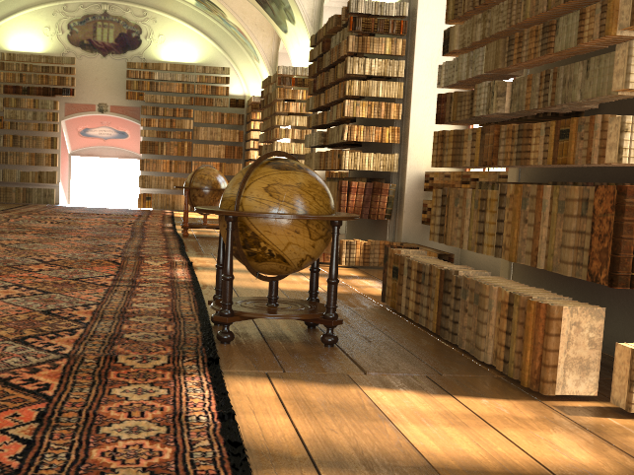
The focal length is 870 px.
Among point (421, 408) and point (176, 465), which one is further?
point (421, 408)

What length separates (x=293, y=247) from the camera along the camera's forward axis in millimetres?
6438

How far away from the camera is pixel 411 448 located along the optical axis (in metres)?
4.07

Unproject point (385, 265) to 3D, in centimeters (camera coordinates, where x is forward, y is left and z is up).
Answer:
(886, -68, -29)

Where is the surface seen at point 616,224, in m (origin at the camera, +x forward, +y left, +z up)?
(5.10, -1.71, 0.07)

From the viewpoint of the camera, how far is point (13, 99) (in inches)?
1105

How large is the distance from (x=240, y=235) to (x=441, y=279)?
1.73 m

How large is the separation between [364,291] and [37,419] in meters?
6.29

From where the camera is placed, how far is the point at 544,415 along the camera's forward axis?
487cm

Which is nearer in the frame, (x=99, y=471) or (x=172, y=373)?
(x=99, y=471)

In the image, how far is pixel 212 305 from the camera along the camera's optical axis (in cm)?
674

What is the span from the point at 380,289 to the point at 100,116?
846 inches

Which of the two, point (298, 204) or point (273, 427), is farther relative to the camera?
point (298, 204)

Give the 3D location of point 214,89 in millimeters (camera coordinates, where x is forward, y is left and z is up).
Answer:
(29189, 3415, 4917)

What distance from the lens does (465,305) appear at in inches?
257

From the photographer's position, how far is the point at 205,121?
2922 centimetres

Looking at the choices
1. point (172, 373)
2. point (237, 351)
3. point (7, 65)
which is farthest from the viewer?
point (7, 65)

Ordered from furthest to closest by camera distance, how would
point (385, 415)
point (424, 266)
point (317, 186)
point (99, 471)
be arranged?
point (424, 266) > point (317, 186) > point (385, 415) > point (99, 471)

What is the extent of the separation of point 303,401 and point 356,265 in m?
7.85

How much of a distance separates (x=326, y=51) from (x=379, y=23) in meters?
2.24

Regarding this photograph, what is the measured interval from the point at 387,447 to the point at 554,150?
2799 mm

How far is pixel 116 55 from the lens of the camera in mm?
29365

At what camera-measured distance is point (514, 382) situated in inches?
223
